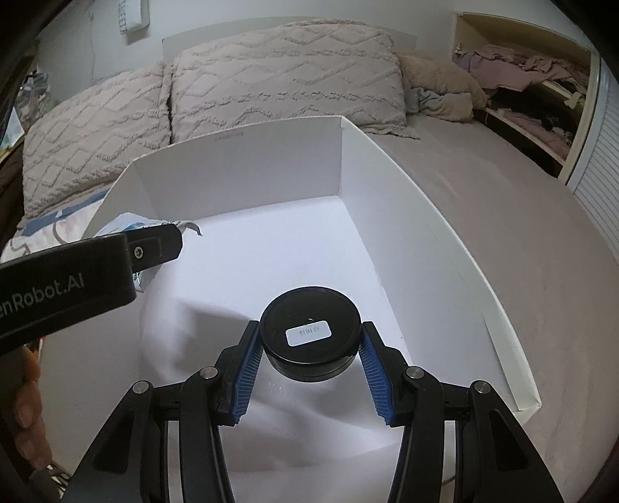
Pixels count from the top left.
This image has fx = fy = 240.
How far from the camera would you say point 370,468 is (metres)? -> 0.128m.
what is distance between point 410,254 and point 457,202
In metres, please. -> 0.277m.
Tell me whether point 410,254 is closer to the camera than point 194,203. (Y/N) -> Y.
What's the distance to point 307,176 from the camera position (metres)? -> 0.285m.
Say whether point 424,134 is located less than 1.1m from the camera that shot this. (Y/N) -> Y.
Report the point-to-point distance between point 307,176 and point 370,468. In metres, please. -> 0.312m.
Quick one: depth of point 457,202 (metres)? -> 0.348m.
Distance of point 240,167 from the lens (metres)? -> 0.256m.
